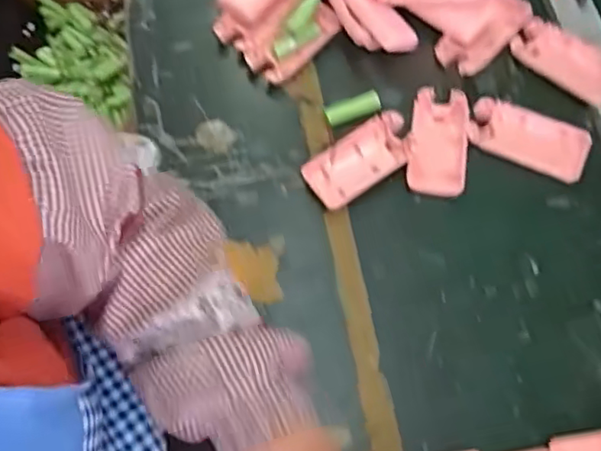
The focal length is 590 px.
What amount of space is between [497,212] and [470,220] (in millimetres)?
24

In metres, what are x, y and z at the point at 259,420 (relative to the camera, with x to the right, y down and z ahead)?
(-0.020, 0.094, 0.287)

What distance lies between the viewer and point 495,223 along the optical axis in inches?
19.42

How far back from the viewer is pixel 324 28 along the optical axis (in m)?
0.547

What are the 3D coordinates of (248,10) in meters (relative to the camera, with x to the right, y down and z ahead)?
(-0.050, -0.205, 0.564)

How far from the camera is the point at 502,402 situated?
435 mm

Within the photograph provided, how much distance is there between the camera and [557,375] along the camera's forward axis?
444mm

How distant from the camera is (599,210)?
499 mm

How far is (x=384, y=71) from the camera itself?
564 millimetres

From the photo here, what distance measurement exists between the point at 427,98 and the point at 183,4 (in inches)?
10.04

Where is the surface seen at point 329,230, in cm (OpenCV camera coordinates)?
(2.3, 0.4, 48.7)

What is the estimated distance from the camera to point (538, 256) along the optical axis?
1.591 ft

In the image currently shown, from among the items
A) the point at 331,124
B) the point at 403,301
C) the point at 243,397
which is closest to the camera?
the point at 243,397

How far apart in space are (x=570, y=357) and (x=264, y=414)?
0.887 ft

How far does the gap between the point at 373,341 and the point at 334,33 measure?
283mm

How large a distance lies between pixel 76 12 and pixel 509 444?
2.602ft

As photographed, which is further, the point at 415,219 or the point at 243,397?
the point at 415,219

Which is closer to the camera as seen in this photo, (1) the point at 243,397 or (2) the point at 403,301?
(1) the point at 243,397

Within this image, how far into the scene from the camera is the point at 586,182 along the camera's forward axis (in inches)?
19.89

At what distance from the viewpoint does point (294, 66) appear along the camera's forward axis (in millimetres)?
544

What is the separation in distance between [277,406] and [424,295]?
21.5cm

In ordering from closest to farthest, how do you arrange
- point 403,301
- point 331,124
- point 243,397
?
1. point 243,397
2. point 403,301
3. point 331,124

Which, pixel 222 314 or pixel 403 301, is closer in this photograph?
pixel 222 314
